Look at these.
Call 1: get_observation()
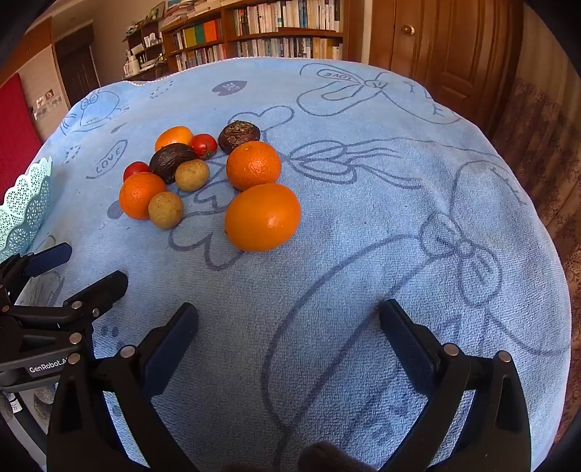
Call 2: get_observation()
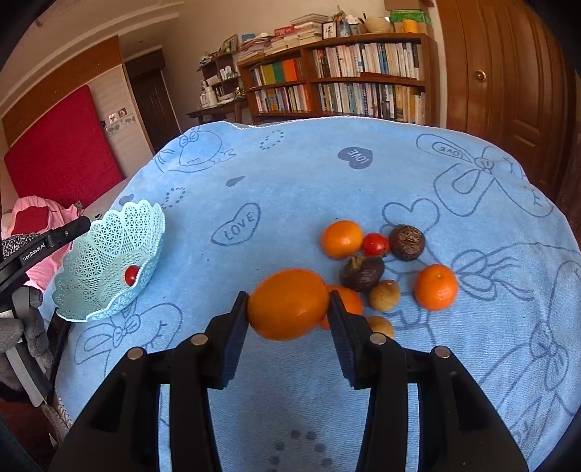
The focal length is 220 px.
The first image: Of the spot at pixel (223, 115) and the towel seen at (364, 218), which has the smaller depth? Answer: the towel seen at (364, 218)
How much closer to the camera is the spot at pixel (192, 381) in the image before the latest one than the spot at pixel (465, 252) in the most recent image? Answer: 95 millimetres
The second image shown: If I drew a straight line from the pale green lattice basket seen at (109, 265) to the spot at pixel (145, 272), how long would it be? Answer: 157 millimetres
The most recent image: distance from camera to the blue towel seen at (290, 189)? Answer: 322 millimetres
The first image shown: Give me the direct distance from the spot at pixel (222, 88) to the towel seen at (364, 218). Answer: 349 millimetres
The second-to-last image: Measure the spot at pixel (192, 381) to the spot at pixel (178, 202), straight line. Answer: 112 millimetres
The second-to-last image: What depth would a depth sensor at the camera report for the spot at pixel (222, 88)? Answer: 317 millimetres
